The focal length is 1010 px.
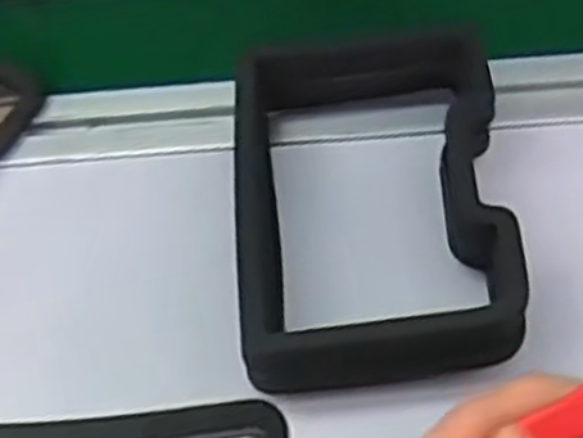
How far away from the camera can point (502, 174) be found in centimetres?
43.5

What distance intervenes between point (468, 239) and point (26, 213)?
0.201 metres

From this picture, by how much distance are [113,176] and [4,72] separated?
3.20 inches

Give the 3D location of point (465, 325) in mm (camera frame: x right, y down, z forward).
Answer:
(67, 41, 385)

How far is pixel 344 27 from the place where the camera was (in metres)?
0.535

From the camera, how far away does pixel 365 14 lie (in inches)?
21.02

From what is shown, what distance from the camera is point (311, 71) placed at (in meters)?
0.443

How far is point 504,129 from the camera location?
445 mm

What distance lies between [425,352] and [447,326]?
0.043 feet

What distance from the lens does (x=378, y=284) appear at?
41.5cm

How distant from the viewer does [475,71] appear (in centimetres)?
42.0

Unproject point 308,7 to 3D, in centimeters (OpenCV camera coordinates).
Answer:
(0.9, -11.2, 53.3)

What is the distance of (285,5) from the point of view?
533 millimetres

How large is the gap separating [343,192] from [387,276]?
0.165 ft

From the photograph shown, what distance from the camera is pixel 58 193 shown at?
1.545ft

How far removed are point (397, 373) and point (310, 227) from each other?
8.2cm

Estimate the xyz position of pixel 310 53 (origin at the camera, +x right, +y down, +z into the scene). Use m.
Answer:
(0.008, -0.072, 0.439)
